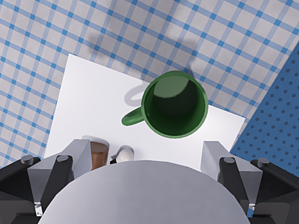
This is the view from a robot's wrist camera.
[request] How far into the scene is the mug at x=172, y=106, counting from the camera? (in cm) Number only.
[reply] 31.1
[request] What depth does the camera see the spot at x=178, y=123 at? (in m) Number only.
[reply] 0.267
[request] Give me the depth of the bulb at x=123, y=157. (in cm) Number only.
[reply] 31.7
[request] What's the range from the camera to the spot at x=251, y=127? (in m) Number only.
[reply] 0.963
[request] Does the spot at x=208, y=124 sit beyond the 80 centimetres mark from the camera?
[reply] No
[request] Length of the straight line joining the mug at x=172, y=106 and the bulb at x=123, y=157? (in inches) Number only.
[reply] 4.1
